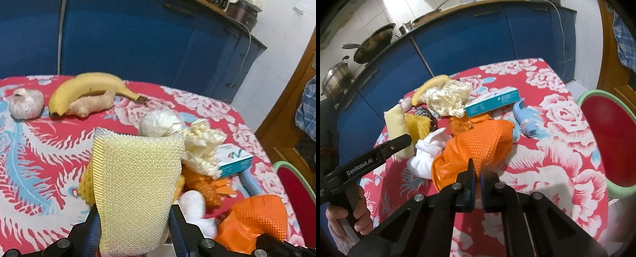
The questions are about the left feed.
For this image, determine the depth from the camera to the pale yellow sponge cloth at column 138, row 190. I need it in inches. 3.9
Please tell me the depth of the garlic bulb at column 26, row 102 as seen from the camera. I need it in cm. 19.3
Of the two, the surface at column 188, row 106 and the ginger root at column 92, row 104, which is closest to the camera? ginger root at column 92, row 104
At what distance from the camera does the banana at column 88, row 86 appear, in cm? 27.4
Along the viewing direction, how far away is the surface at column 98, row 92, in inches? 11.4
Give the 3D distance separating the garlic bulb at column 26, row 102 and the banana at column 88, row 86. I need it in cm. 10.6
